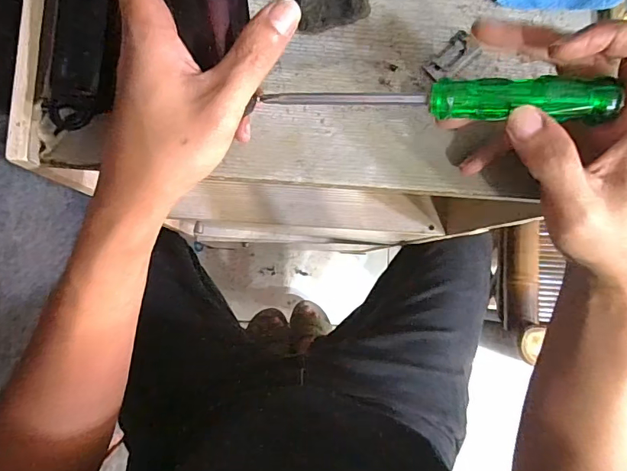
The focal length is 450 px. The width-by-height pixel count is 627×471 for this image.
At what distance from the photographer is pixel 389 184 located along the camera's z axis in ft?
0.98

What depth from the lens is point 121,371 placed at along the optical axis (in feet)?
1.05

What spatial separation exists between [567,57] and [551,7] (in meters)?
0.12

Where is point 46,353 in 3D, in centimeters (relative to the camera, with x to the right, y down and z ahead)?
(-16.6, 7.3, 27.8)

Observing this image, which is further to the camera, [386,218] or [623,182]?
[386,218]

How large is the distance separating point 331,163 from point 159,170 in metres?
0.11

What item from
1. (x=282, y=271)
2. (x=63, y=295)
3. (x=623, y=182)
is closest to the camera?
(x=623, y=182)

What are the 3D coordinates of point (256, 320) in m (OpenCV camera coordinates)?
(-0.131, 0.197, 1.036)

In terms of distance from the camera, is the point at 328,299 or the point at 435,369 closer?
the point at 435,369

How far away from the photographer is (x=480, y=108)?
0.24 meters

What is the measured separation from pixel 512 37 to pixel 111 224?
0.778ft

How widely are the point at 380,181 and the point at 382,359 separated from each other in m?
0.40

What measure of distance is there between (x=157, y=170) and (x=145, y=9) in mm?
78

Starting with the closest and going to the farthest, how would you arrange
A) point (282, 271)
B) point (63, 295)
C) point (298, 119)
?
point (63, 295), point (298, 119), point (282, 271)

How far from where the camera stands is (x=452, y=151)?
12.02 inches

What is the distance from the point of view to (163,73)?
22.3cm

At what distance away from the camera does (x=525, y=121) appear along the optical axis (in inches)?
8.98

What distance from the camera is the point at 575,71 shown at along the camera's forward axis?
24.7cm

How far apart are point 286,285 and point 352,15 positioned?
2.998 ft

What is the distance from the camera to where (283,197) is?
565mm

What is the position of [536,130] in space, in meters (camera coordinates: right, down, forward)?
(0.113, -0.053, 0.227)

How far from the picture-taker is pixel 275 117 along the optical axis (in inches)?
11.77

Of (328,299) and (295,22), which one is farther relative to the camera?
(328,299)
